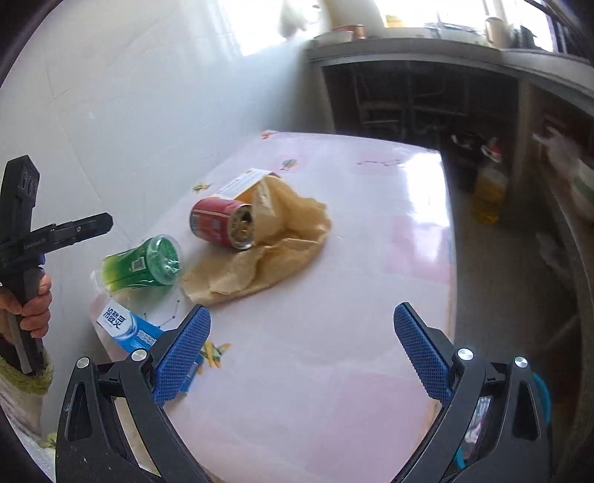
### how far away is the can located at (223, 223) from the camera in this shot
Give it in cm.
The depth is 26.5 cm.

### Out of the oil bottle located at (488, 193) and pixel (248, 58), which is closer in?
Pixel (248, 58) is nearer the lens.

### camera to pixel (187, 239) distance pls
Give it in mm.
Approximately 369 mm.

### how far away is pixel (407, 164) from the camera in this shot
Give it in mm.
It's roughly 377 mm from the lens.

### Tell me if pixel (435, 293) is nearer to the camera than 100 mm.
nope

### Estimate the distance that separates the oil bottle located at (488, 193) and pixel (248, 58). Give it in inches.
43.2 in

